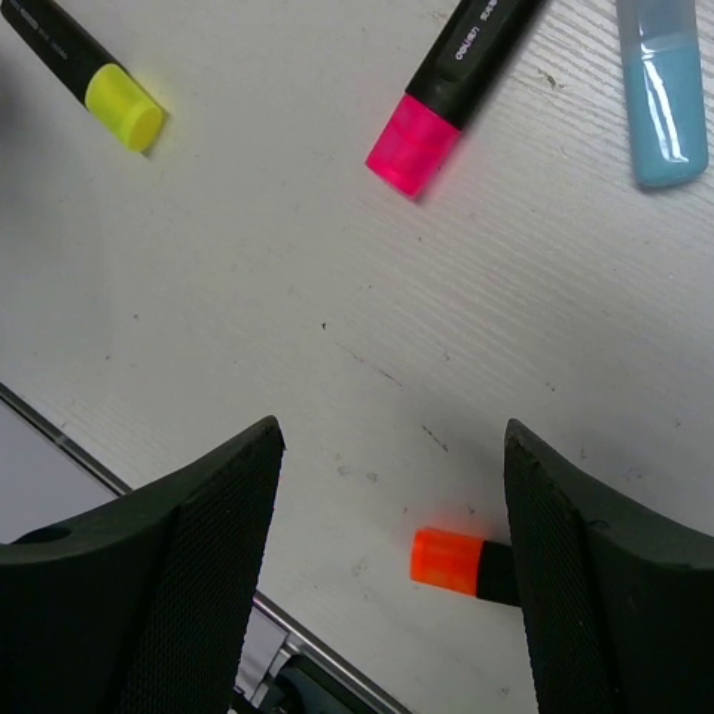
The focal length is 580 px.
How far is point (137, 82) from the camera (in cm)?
28.1
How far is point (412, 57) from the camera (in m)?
0.232
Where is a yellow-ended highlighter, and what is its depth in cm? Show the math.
Location: (85, 67)
Edge pixels: (65, 84), (102, 47)
Size in pixels = √((102 − 65)² + (84 − 47)²) = 52 px
Actual size ≈ 2.5 cm
Depth = focal length × actual size / size in pixels = 580 × 2.5 / 52 = 27.9 cm
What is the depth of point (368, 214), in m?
0.254
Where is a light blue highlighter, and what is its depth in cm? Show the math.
Location: (658, 29)
Edge pixels: (625, 95), (700, 88)
Size in pixels = √((700 − 625)² + (95 − 88)²) = 75 px
Actual size ≈ 2.4 cm
Depth = focal length × actual size / size in pixels = 580 × 2.4 / 75 = 18.6 cm
